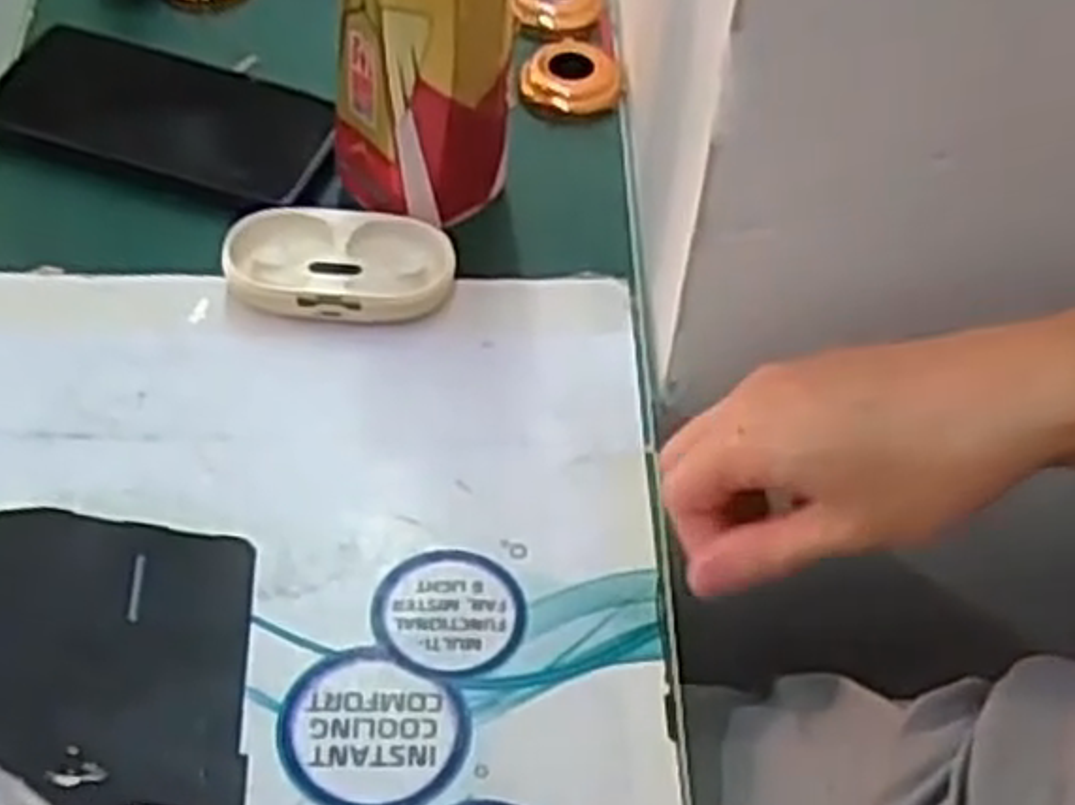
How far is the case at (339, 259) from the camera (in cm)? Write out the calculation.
Opposite edges: (221, 258), (456, 274)
Actual size ≈ 10.0 cm
Size in the image = sqrt((456 - 221)^2 + (274 - 258)^2) = 236 px
Focal length ≈ 1330 px
Distance = focal length * actual size / size in the image = 1330 * 10.0 / 236 = 56.4 cm
